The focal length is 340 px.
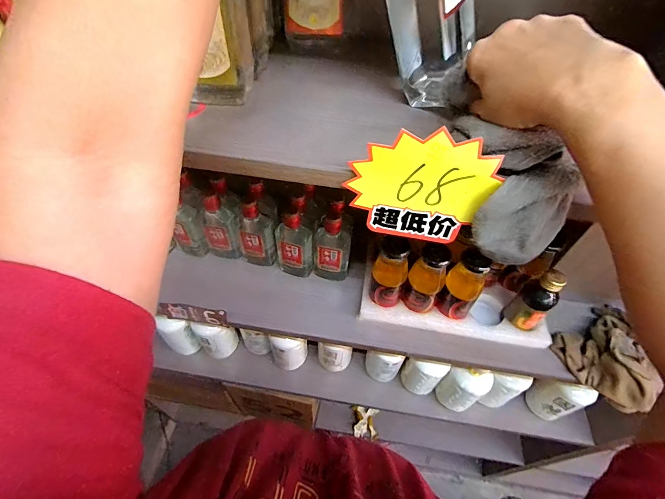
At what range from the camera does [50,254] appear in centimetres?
13.7

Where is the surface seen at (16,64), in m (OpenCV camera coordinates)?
(-0.123, -0.072, 0.130)

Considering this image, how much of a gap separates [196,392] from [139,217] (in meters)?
0.817

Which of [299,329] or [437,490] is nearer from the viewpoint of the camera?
[299,329]

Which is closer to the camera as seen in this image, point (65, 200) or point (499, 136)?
point (65, 200)

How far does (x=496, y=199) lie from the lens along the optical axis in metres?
0.253

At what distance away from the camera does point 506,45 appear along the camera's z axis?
235 millimetres

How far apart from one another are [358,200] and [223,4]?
0.627 ft

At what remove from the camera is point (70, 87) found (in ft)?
0.444

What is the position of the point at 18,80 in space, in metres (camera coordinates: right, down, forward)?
(-0.121, -0.065, 0.130)

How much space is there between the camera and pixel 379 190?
0.281 meters

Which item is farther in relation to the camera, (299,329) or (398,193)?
(299,329)

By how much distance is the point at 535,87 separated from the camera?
8.55 inches

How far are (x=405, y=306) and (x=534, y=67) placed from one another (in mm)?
378

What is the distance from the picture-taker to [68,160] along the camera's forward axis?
142 mm

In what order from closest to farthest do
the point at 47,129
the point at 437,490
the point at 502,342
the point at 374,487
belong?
the point at 47,129 < the point at 374,487 < the point at 502,342 < the point at 437,490

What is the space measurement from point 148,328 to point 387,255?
0.339m

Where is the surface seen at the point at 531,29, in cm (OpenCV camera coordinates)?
(13.7, -15.1, 23.1)

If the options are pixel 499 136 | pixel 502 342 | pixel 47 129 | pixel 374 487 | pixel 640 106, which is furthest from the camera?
pixel 502 342

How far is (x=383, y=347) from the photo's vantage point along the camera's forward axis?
21.65 inches

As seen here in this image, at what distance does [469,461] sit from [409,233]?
1.310 m

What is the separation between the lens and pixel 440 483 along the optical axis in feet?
4.224

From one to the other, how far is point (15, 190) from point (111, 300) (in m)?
0.057
